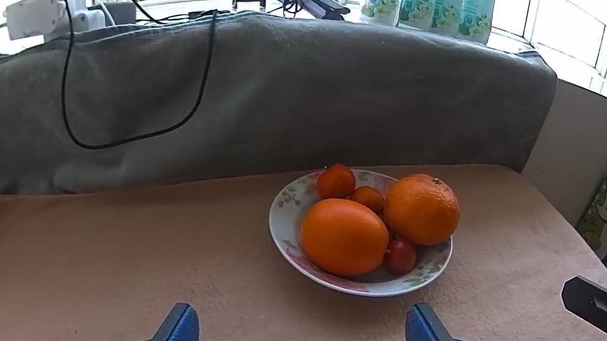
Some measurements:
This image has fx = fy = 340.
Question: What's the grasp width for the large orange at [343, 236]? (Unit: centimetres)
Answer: 7.3 centimetres.

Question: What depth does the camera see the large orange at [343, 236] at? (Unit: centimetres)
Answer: 26.6 centimetres.

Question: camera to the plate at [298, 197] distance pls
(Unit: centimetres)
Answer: 35.6 centimetres.

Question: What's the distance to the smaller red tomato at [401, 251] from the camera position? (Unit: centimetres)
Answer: 28.4 centimetres.

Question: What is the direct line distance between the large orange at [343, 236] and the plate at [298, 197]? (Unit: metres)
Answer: 0.103 metres.

